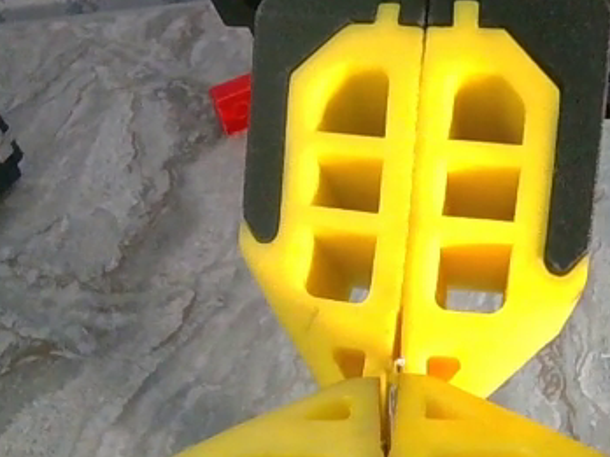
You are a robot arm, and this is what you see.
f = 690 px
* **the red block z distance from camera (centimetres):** 47.8
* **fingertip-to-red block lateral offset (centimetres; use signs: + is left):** 10.2
